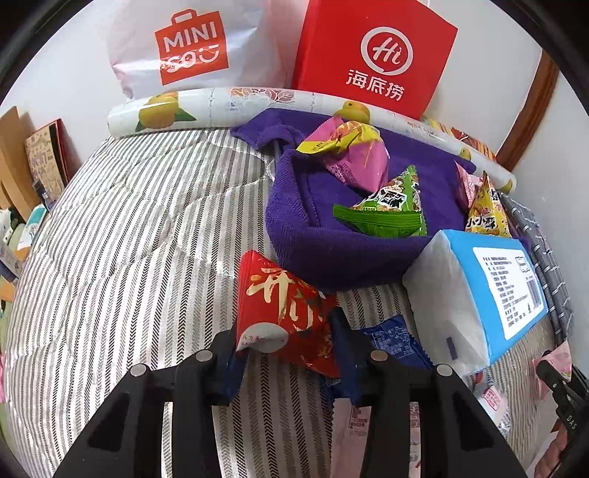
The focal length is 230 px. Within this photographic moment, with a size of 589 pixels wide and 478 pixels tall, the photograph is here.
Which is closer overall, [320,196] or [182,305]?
[182,305]

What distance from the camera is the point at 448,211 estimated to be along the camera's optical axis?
23.0 centimetres

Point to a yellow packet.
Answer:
(485, 213)

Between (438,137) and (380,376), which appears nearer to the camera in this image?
(380,376)

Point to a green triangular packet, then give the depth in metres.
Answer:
(390,213), 0.132 metres

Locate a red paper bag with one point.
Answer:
(375,59)

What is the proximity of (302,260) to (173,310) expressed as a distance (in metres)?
0.081

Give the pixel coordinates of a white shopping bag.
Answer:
(184, 48)

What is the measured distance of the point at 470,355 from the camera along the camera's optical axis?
0.086m

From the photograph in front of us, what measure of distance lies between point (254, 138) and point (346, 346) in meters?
0.223

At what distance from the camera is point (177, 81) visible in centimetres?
19.4

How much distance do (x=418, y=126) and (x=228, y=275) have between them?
1.112 feet

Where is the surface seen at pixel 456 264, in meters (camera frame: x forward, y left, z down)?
(0.104, -0.094, 0.006)

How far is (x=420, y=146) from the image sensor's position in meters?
0.277

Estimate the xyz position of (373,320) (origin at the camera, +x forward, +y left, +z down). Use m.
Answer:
(0.137, -0.054, 0.042)

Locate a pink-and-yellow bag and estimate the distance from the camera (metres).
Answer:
(353, 154), 0.178 metres

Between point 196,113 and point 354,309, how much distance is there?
26.7cm

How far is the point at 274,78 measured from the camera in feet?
0.817

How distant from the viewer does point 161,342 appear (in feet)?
0.346

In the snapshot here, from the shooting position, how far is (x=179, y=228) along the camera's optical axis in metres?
0.154

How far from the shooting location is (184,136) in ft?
0.756

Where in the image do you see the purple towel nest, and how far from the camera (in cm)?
(323, 254), 11.9 cm

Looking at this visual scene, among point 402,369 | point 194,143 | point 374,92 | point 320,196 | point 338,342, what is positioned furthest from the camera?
point 374,92
